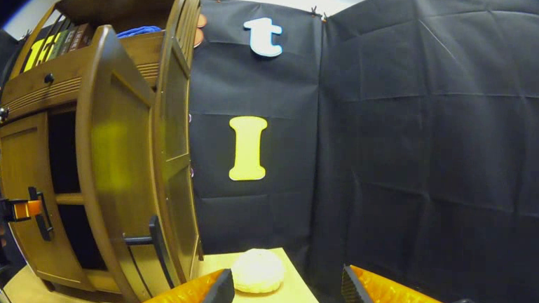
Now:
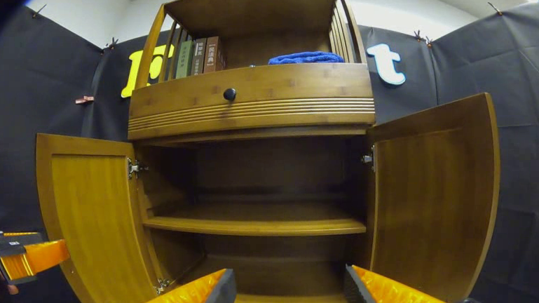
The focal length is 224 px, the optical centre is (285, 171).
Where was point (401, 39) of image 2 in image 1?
[291, 14]
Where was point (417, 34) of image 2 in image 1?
[313, 9]
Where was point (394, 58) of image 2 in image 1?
[275, 31]
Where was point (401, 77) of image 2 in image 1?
[278, 49]
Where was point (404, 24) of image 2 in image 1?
[302, 0]
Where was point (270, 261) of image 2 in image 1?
hidden
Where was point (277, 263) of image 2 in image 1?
hidden
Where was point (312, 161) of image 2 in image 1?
hidden
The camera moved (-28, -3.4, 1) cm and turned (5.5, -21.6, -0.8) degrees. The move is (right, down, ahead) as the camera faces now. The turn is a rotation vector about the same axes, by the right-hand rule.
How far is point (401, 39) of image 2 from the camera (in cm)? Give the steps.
Same point in image 1: (291, 14)
Lens distortion: too large to triangulate
Depth by eye ≈ 105.1 cm
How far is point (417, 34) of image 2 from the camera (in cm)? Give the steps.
Same point in image 1: (313, 9)
Lens distortion: too large to triangulate
Depth by eye ≈ 105.1 cm
